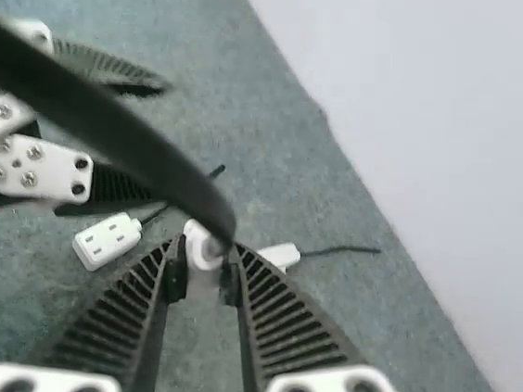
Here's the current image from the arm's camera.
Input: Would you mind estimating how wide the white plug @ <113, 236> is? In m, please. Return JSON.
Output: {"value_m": 0.032}
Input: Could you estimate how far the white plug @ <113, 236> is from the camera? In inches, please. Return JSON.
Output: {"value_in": 13.7}
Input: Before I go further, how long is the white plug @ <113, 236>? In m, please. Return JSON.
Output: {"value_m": 0.056}
